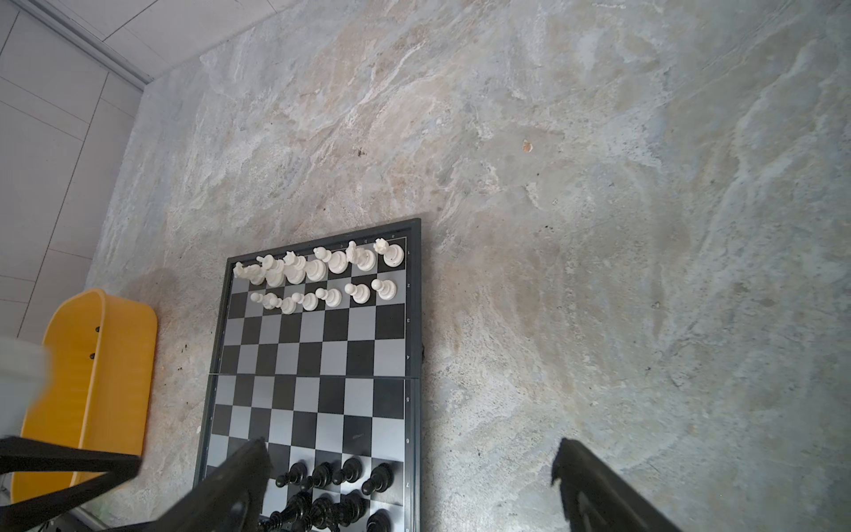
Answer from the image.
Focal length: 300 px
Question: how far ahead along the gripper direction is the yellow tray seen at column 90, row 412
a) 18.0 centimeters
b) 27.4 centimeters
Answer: a

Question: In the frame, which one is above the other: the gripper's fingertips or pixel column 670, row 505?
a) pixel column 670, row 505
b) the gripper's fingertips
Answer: b

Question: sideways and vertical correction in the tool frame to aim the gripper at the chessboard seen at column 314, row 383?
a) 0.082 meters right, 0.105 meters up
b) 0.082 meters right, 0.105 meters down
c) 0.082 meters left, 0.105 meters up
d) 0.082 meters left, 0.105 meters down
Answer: d

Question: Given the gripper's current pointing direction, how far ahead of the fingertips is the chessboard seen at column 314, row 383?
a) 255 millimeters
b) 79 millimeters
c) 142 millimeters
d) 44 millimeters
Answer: c

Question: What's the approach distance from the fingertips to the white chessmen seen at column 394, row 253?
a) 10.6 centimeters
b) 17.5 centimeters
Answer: b

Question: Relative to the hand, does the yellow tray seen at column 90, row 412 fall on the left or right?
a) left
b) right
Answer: a

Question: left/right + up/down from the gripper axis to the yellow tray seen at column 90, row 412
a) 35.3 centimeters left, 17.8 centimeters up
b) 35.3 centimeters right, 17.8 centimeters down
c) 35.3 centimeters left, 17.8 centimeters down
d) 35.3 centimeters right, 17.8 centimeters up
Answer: c

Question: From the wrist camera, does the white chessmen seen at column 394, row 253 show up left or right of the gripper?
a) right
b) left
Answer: b

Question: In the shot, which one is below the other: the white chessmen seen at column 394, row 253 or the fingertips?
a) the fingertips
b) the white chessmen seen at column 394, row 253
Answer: a

